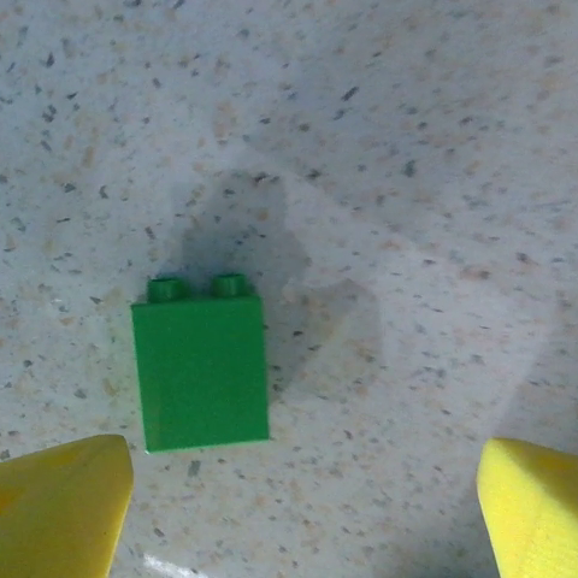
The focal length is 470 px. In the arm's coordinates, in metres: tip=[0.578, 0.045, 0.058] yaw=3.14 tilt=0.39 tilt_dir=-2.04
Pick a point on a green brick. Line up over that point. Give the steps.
Green brick: pixel (201, 367)
Spot straight below the gripper: (277, 388)
Gap right in the picture ~ -0.021 m
Gap up in the picture ~ 0.012 m
Picture right, in the arm's axes = (cos(yaw), sin(yaw)) = (cos(3.14), sin(3.14)) = (-1.000, 0.002)
Picture up, in the arm's axes = (-sin(yaw), cos(yaw)) = (-0.002, -1.000)
Move = gap right * picture right + gap up * picture up = -0.021 * (-1.000, 0.002) + 0.012 * (-0.002, -1.000) = (0.021, -0.012) m
Goal = tip + move = (0.578, 0.045) + (0.021, -0.012) = (0.599, 0.033) m
Length of the move = sqrt(0.021**2 + (-0.012)**2) = 0.024 m
Lined up to begin with (within 0.02 m)? 0.024 >= 0.02, so no
